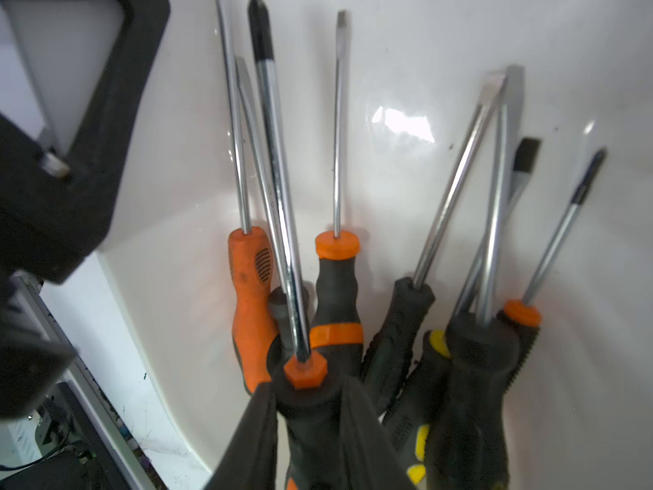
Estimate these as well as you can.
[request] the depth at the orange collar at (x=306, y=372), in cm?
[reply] 8.0 cm
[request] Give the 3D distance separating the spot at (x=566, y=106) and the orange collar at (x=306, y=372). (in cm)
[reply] 10.0 cm
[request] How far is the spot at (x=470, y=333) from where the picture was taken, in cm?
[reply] 9.0 cm
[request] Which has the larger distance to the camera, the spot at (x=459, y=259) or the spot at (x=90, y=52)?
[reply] the spot at (x=459, y=259)
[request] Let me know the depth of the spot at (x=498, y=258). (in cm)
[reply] 8.9 cm
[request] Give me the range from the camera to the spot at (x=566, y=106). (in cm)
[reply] 8.0 cm
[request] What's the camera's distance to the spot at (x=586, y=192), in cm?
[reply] 8.4 cm
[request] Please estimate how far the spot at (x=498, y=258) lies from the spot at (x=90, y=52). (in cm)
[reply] 13.0 cm
